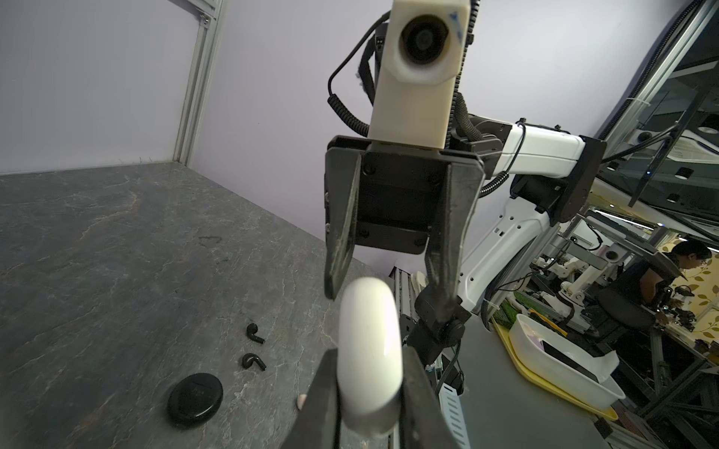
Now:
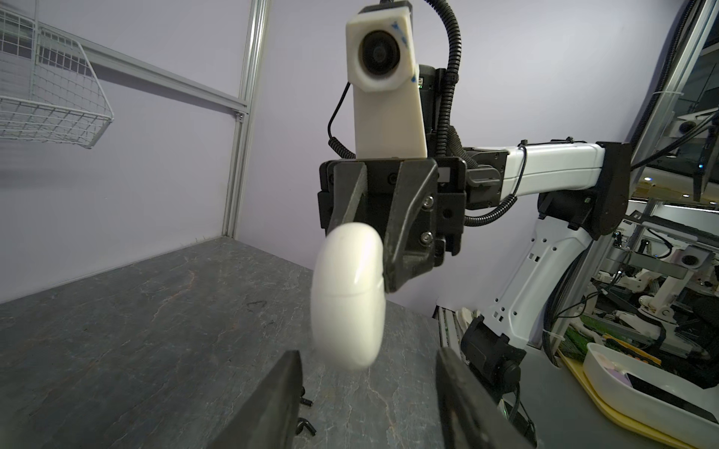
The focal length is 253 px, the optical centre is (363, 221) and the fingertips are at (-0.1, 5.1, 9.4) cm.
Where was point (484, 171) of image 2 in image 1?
[488, 143]
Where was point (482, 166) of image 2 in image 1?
[487, 137]
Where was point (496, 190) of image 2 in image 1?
[493, 163]
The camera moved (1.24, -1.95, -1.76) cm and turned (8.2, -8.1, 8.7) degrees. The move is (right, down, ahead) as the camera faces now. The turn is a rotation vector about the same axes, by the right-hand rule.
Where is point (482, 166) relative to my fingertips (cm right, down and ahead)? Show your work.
Same point in image 1: (487, 137)
Lens distortion: small, but non-square pixels can throw off triangulation
Depth ~ 25.7 cm
Right of the camera ~ 12.0 cm
Down from the camera ~ -5.2 cm
Offset = (right, down, depth) - fingertips = (12.0, -5.2, 25.7) - (-0.1, 5.1, 9.4) = (12.1, -10.3, 16.3) cm
Is that point where the fingertips would close? no
